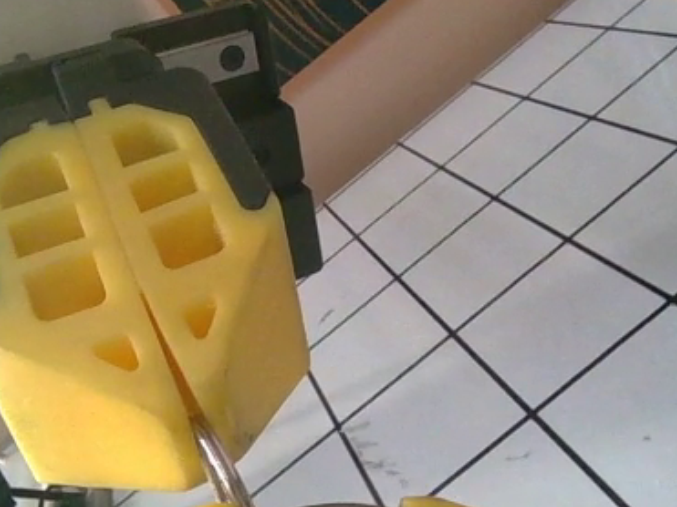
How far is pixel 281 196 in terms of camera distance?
0.17 meters

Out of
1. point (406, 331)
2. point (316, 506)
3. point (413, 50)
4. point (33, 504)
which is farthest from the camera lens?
point (413, 50)

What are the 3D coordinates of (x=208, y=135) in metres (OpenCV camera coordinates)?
(-0.022, -0.020, 0.122)

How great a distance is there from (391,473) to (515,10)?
576mm

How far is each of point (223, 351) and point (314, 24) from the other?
70.0 cm

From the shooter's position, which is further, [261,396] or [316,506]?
[316,506]

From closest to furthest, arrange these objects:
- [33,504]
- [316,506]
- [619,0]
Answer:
[316,506]
[33,504]
[619,0]

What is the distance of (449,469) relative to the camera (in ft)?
1.34

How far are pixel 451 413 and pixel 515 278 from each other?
0.11 m

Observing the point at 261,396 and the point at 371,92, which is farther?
the point at 371,92

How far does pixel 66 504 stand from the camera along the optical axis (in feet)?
1.88

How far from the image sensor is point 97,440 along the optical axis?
100 mm

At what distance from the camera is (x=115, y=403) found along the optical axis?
93 mm

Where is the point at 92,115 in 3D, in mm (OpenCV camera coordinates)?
(-43, -24, 125)

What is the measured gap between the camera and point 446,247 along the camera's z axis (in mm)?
570

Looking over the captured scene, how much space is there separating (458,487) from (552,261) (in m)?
0.17

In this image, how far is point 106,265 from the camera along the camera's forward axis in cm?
10.5

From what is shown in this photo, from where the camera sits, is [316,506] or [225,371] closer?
[225,371]

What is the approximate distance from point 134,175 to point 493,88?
65.6 cm

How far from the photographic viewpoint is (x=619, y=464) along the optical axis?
0.35 metres

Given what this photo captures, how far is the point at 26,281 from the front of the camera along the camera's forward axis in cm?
10.3

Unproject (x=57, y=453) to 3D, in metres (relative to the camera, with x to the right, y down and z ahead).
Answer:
(-0.042, 0.030, 0.106)

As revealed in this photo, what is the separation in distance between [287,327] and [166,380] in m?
0.03
